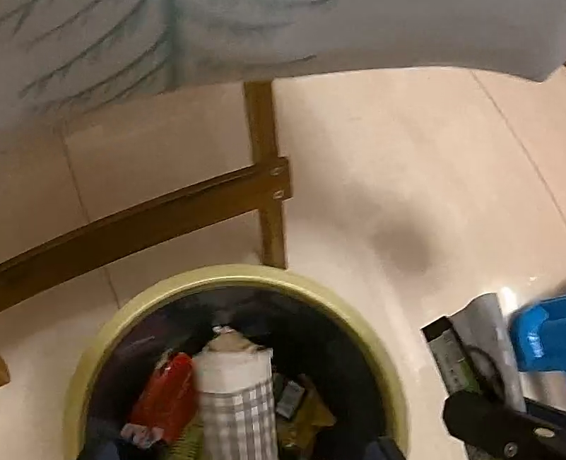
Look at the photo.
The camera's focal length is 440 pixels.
How far does the camera sit from the surface at column 398, row 309? Reply in plain English.
The distance from the camera to the surface at column 398, row 309 comes out to 0.577 m.

What depth would a depth sensor at the camera report for the surface at column 294, row 391? Reply in plain English.
The distance between the lens and the surface at column 294, row 391 is 0.396 m.

Checking: how far is the surface at column 194, row 61 from the surface at column 294, row 391? Reply in plain English.
The distance of the surface at column 194, row 61 from the surface at column 294, row 391 is about 0.366 m.

